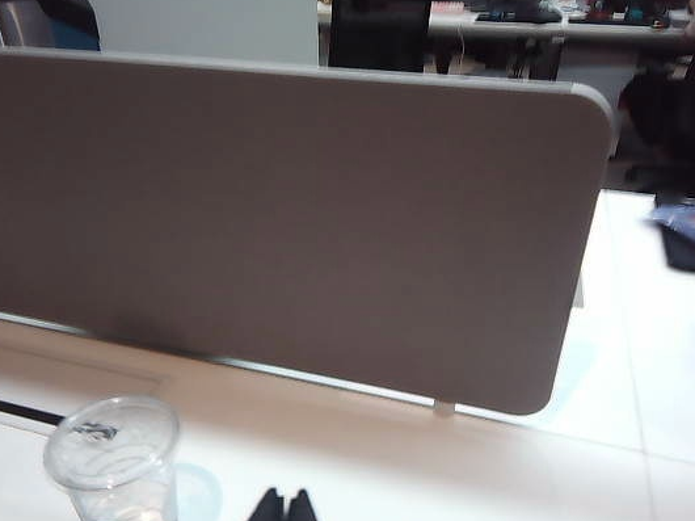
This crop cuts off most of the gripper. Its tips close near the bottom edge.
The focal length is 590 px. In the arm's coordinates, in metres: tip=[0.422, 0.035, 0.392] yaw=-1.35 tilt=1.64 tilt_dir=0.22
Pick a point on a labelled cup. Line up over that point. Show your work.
Labelled cup: at (119, 483)
Spot straight below the gripper: below the image
Error right in the image ≈ -0.149 m
Error up in the image ≈ 0.239 m
Image right, in the arm's axes = (cos(yaw), sin(yaw)) = (cos(-1.35), sin(-1.35)) = (0.219, -0.976)
Image up, in the arm's axes = (-sin(yaw), cos(yaw)) = (0.976, 0.219)
Move = error right · image right + error up · image up = -0.149 · (0.219, -0.976) + 0.239 · (0.976, 0.219) = (0.201, 0.198) m
New position = tip + move = (0.422, 0.035) + (0.201, 0.198) = (0.623, 0.233) m
Length of the move = √(0.201² + 0.198²) = 0.282 m
Already lined up (within 0.02 m)? 0.282 ≥ 0.02, so no
